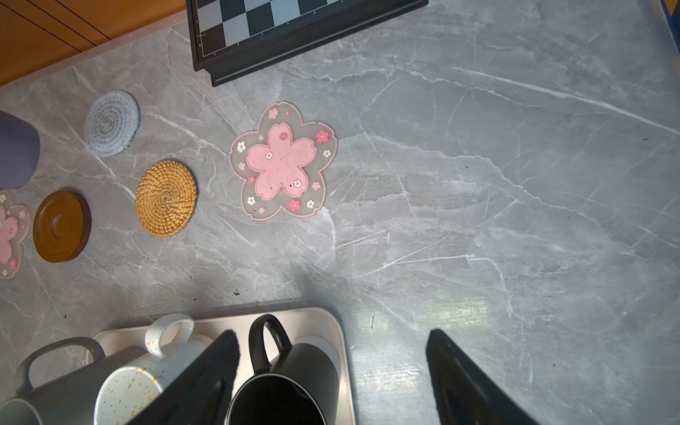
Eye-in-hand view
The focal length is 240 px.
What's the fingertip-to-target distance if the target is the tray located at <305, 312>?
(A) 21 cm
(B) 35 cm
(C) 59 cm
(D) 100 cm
(A)
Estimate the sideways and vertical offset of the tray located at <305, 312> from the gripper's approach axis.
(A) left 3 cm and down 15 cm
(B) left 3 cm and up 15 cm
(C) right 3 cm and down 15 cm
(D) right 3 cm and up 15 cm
(A)
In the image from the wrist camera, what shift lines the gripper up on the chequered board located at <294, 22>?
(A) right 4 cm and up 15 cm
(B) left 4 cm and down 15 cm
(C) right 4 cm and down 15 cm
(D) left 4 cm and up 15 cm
(D)
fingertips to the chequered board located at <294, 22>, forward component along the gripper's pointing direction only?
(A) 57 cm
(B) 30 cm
(B)
